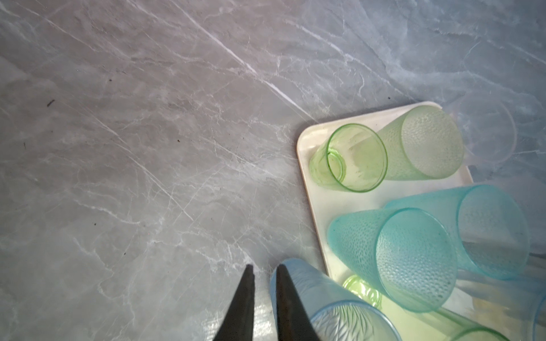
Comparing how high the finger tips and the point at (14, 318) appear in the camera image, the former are higher.
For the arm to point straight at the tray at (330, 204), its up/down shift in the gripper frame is 8.3 cm down.
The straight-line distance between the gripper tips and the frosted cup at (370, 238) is 11.6 cm.
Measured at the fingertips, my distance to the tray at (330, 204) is 20.9 cm.
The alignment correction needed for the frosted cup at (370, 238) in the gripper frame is 9.2 cm to the right and 3.8 cm down.
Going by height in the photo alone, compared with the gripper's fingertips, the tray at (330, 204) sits higher.
